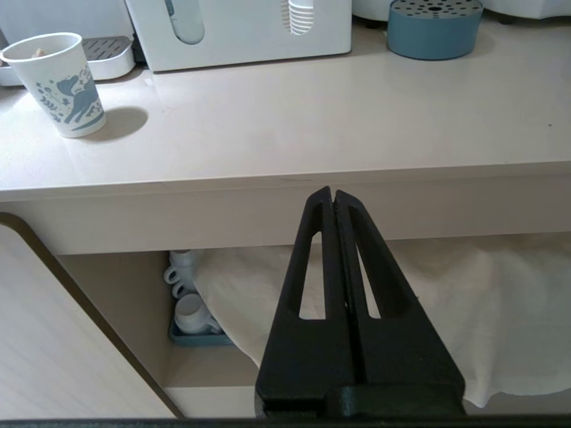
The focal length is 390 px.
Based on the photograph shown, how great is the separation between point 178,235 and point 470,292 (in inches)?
18.53

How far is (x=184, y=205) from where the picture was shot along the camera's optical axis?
0.375m

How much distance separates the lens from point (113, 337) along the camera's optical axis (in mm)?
568

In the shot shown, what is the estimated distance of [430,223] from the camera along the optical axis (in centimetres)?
38.5

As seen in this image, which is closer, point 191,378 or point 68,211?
point 68,211

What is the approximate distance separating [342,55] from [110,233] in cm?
36.9

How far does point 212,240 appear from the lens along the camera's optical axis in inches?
16.28

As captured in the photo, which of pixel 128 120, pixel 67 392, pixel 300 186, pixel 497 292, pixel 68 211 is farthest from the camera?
pixel 67 392

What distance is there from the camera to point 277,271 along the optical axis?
2.196 ft

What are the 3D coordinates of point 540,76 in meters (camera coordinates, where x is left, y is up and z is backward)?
(-0.294, 0.159, -0.435)

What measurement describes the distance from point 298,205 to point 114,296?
1.162ft

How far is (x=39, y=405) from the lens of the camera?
0.745m

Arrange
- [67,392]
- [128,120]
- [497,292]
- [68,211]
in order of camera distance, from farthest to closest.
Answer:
[67,392]
[497,292]
[128,120]
[68,211]

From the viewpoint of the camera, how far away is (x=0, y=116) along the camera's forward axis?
483 millimetres

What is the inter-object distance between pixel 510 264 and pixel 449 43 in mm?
353

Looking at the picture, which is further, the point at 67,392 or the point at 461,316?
the point at 67,392

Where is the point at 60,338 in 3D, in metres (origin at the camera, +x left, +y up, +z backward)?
(0.317, -0.176, -0.554)

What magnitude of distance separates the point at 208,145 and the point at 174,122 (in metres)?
0.069

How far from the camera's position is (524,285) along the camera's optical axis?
61.4 cm

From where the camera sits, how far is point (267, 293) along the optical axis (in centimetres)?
67.1

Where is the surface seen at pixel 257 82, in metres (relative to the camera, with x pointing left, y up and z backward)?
(0.035, 0.164, -0.486)

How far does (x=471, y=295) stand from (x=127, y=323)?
1.794ft
